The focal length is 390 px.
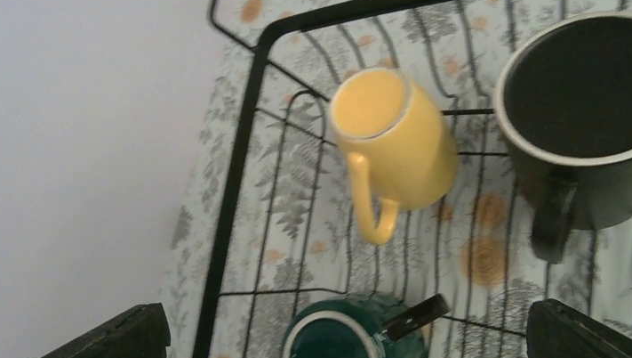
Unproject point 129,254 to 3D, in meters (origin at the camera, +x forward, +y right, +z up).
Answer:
(0.476, -0.226, -0.091)

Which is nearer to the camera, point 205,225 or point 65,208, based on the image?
point 65,208

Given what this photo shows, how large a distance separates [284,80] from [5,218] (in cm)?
31.1

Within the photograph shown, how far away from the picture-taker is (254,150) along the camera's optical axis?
1.553 feet

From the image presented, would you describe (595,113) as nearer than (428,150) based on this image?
Yes

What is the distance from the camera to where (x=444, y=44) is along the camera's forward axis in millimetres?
366

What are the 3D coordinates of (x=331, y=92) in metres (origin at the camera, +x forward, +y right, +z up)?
(0.428, 0.017, 0.096)

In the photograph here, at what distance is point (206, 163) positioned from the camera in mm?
516

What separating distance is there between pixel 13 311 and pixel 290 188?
0.966 feet

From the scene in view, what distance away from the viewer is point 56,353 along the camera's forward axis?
0.07 metres

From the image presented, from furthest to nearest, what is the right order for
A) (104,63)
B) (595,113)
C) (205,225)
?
(205,225) → (104,63) → (595,113)

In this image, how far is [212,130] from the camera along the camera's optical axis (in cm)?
52.3

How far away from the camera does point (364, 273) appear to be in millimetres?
363

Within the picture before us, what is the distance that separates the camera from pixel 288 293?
15.97 inches

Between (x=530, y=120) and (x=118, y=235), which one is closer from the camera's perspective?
(x=530, y=120)

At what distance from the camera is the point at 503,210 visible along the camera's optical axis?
1.009ft

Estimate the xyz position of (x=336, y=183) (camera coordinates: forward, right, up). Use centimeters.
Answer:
(40.0, 2.2, -0.5)

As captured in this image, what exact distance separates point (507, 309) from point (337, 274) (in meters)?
0.16

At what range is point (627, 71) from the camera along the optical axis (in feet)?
0.55

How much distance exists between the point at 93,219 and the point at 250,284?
0.613 ft

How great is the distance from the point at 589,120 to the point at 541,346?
0.13 meters

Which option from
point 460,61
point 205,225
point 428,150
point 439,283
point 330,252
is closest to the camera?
point 428,150

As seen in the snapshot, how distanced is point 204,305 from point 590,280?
274 millimetres
